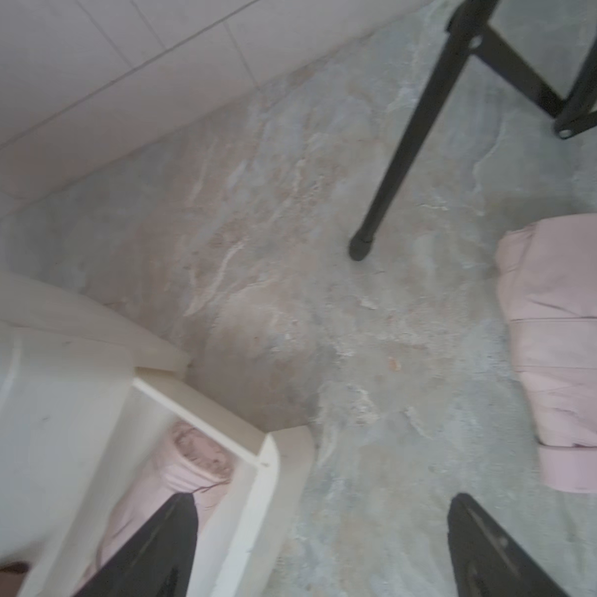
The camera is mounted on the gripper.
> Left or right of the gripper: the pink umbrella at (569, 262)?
Right.
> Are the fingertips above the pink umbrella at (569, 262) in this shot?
No.
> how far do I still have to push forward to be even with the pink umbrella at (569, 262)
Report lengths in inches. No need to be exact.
Roughly 5 in.
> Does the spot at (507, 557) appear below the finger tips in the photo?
Yes.
